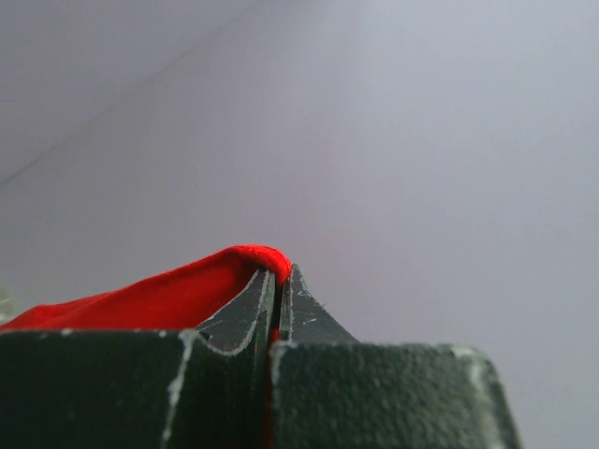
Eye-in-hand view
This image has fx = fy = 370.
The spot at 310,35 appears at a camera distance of 59.2 cm.
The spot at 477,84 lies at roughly 57.7 cm from the camera.
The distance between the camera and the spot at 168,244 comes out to 66.4 cm.
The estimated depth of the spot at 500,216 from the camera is 59.7 cm.
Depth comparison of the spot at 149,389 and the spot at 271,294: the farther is the spot at 271,294.
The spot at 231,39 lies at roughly 59.2 cm from the camera.
